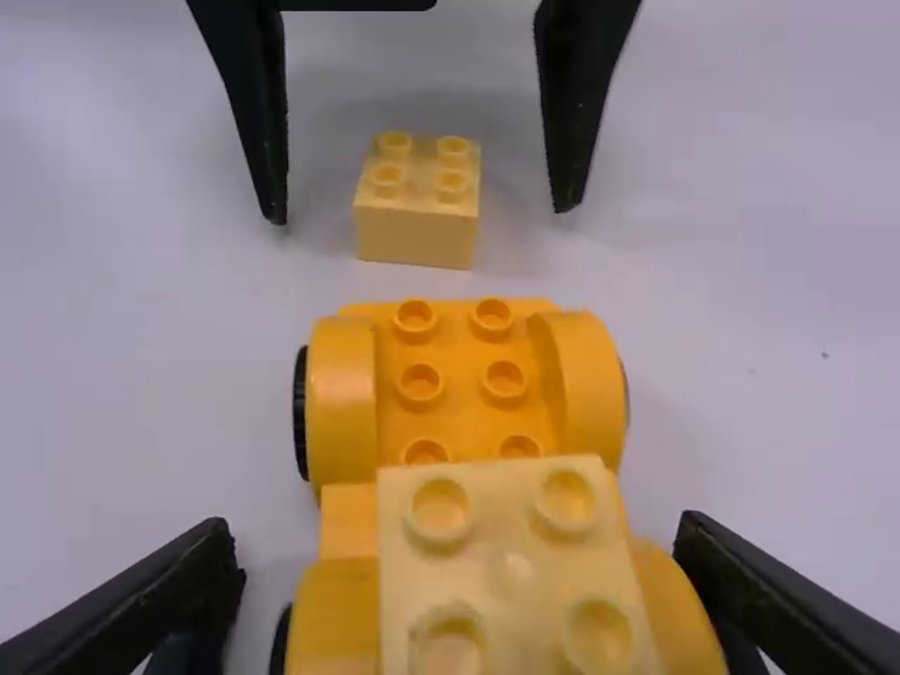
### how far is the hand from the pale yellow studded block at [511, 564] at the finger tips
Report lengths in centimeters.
3.0 centimeters.

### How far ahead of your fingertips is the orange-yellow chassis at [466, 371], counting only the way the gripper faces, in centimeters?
About 2.6 centimeters, forward only.

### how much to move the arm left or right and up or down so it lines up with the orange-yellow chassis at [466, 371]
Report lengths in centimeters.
0.2 centimeters right and 2.0 centimeters up, then it's aligned.

